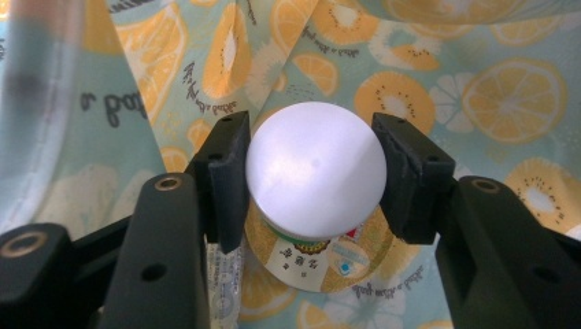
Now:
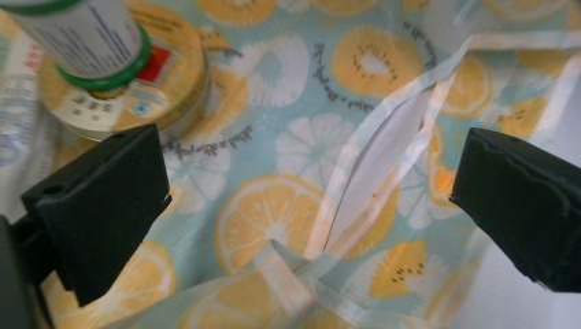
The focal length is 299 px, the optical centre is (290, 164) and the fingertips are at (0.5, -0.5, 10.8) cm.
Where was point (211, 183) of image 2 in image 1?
[390, 326]
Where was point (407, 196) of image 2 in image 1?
out of view
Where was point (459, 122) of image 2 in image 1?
out of view
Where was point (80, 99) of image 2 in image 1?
[287, 252]
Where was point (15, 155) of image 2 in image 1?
[230, 304]
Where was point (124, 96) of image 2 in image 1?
[327, 251]
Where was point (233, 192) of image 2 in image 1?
out of view
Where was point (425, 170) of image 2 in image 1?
out of view
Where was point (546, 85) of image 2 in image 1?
out of view
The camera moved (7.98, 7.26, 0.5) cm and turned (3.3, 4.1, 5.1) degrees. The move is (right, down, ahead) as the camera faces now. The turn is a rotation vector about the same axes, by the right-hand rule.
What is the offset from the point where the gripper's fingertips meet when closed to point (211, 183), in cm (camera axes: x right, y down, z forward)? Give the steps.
Same point in image 1: (390, 326)
Lens distortion: small
Corrected for the turn = (390, 326) rotated by (-3.3, -4.1, -5.1) degrees = (384, 336)
Shift in x = 384 − 211 = 173 px
Pixels from centre = 384 − 290 = 94 px
Depth = (focal length × move right − pixels from centre × move ahead) ÷ shift = (299 × 7.98 − 94 × 0.5) ÷ 173 = (2386.02 − 47) ÷ 173 = 2339.02 ÷ 173 = 13.5 cm
Right of the camera = (x − centre x) × depth ÷ focal length = (211 − 290) × 13.5 ÷ 299 = -3.6 cm
Down from the camera = (y − centre y) × depth ÷ focal length = (183 − 164) × 13.5 ÷ 299 = 0.9 cm
From the fingertips = (right, down, depth) − fingertips = (-3.6, 0.9, 13.5) − (0.5, -0.5, 10.8) = (-4.1, 1.4, 2.7) cm
Would closing now pinch that exact spot? no
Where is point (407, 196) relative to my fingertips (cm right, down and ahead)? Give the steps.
Same point in image 1: out of view, so can't triangulate
Estimated depth ≈ 13.6 cm
Right of the camera = (x − centre x) × depth ÷ focal length = (407 − 290) × 13.6 ÷ 299 = 5.3 cm
Down from the camera = (y − centre y) × depth ÷ focal length = (196 − 164) × 13.6 ÷ 299 = 1.5 cm
From the fingertips = (right, down, depth) − fingertips = (5.3, 1.5, 13.6) − (0.5, -0.5, 10.8) = (4.8, 2.0, 2.8) cm
Would closing now pinch that exact spot? no
